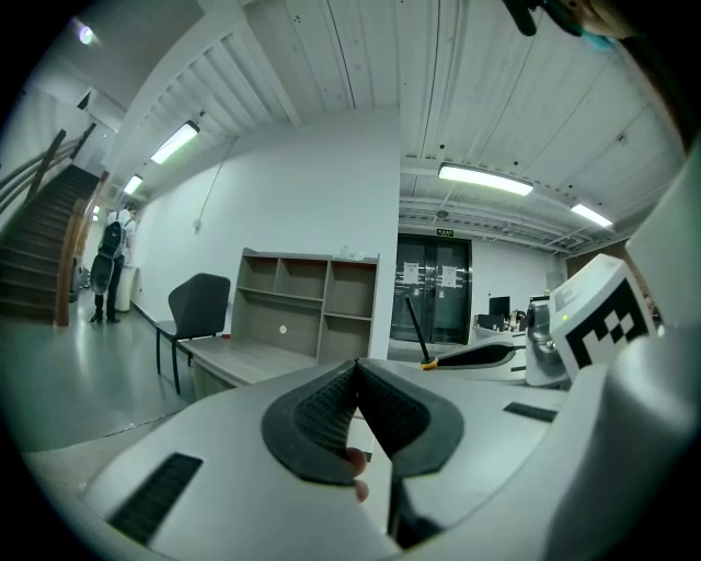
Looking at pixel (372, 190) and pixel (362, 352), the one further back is pixel (372, 190).
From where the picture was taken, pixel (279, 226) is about 42.1in away.
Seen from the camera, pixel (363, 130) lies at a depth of 42.9in.
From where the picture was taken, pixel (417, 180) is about 82.3in away.
